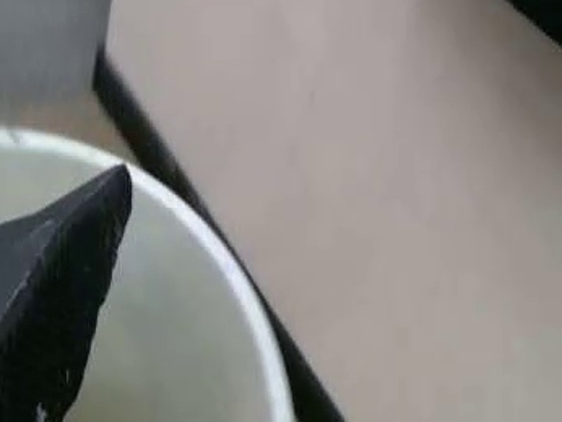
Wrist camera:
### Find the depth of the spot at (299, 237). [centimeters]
around 54.5cm

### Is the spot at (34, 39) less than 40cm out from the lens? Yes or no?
no

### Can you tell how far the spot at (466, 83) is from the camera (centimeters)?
around 38.7cm

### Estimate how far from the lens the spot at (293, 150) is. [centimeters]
around 52.8cm

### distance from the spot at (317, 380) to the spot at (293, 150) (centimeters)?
around 18.5cm

